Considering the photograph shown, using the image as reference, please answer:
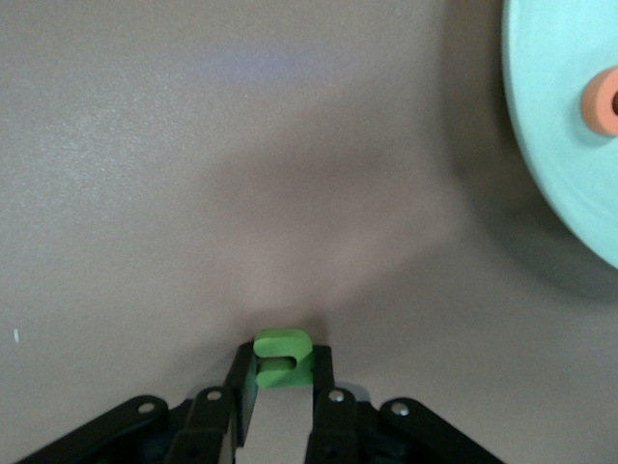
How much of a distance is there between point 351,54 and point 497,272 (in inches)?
4.20

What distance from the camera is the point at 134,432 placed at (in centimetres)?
10.0

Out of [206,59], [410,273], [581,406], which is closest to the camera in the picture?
[206,59]

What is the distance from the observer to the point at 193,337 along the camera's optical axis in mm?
155

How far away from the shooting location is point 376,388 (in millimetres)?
167

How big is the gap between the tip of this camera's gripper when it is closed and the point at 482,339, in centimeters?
8.8

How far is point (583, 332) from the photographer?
16.7 cm

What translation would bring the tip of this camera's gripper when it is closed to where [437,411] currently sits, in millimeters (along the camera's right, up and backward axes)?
(69, -22, -8)

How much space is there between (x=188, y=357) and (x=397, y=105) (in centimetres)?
13.2

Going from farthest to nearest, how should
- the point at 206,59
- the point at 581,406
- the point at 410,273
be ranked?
the point at 581,406, the point at 410,273, the point at 206,59

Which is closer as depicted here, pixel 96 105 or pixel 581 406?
pixel 96 105

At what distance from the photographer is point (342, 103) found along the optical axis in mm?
140

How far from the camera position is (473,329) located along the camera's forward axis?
16.4 cm

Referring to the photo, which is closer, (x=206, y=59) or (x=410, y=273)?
(x=206, y=59)

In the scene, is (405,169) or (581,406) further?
(581,406)

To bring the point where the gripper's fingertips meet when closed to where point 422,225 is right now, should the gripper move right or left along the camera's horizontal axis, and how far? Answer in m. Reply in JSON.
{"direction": "right", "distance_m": 0.056}

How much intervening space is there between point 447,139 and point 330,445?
11.4 cm

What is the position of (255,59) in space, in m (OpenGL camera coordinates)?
(-0.020, 0.063, -0.135)

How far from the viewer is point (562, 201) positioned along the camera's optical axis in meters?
0.133

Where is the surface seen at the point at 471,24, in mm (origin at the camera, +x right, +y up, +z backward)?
(59, 77, -136)

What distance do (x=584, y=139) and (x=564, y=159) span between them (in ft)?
0.037

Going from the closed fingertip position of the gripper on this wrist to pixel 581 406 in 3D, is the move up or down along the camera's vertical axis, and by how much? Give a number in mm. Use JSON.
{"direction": "down", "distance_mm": 23}

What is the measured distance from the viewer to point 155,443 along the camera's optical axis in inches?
4.11

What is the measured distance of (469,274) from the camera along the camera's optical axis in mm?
158

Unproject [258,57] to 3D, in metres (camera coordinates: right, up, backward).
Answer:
(-0.019, 0.064, -0.135)

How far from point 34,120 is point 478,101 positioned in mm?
165
